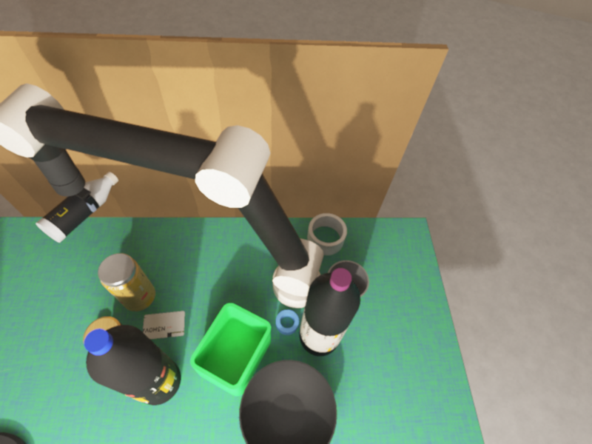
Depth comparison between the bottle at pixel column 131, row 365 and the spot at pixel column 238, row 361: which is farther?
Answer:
The farther one is the spot at pixel column 238, row 361.
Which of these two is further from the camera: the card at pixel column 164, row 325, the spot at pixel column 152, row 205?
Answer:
the spot at pixel column 152, row 205
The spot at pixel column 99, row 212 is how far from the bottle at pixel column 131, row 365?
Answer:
They're about 106.2 centimeters apart.
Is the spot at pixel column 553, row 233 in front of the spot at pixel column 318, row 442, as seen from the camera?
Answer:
No
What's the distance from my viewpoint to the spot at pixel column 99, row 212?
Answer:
Roughly 142.2 centimeters.
